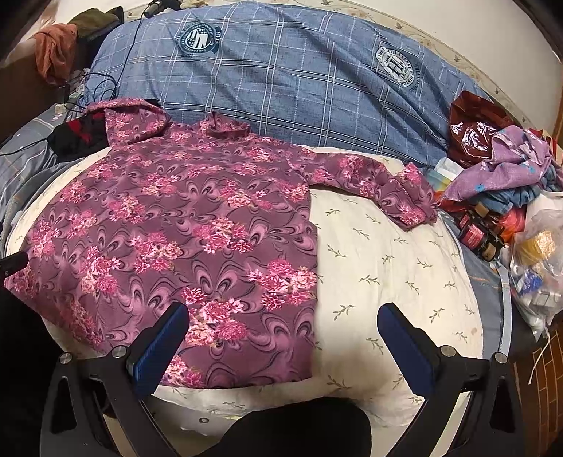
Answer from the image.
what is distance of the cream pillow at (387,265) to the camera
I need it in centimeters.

From where the picture was taken, the cream pillow at (387,265) is about 25.3 cm away.

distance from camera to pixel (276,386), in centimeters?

The range from the camera to pixel (276,386) is 16.4 cm.

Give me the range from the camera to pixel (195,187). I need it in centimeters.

Measured from the camera, pixel (195,187) is 29.8 cm away.

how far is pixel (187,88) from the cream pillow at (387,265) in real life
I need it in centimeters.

As the crow flies, the cream pillow at (387,265) to pixel (187,88) is 60.3 cm.

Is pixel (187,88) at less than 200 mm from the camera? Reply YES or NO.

NO.

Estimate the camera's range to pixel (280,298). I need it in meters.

Pixel (280,298) is at a depth of 0.204 m.

